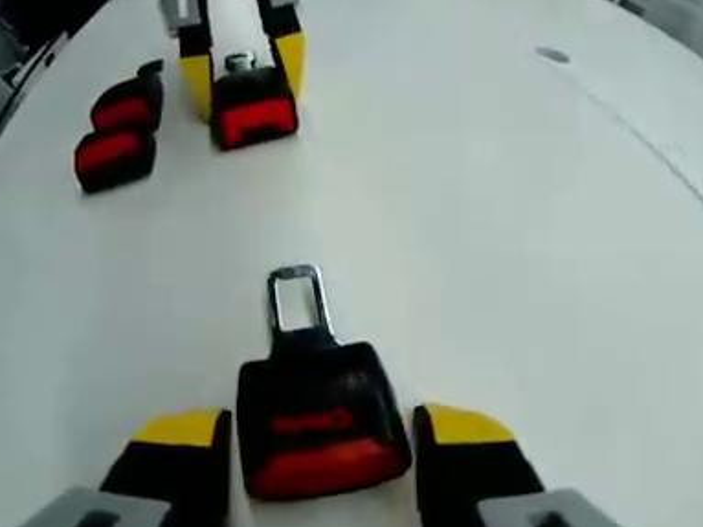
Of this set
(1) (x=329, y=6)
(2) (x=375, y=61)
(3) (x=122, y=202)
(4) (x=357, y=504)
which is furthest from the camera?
(1) (x=329, y=6)

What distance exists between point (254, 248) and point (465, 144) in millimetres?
146

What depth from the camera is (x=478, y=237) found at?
183 mm

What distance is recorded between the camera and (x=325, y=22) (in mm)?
379

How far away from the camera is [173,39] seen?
0.377m

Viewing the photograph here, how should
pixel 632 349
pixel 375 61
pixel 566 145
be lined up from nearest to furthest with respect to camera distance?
pixel 632 349 → pixel 566 145 → pixel 375 61

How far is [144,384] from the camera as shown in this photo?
0.136 metres

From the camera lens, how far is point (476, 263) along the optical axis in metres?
0.174

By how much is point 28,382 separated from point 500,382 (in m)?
0.208

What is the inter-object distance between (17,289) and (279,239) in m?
0.159

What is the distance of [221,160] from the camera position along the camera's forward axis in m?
0.221

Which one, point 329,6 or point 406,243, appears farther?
point 329,6

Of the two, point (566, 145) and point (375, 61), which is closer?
point (566, 145)

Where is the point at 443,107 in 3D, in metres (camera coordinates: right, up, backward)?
(0.068, 0.110, -0.257)

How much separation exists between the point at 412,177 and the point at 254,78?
0.126 meters

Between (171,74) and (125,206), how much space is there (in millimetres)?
189

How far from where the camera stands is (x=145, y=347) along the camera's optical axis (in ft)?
0.479

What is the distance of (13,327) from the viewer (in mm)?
145

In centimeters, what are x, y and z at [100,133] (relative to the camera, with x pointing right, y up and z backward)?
(-15.6, 8.1, -19.5)

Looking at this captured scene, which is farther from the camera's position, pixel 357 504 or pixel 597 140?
pixel 597 140

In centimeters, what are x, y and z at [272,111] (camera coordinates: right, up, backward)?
(-4.5, 9.0, -21.2)

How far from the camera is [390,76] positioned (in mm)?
286

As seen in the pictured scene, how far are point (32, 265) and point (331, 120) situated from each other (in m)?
0.214
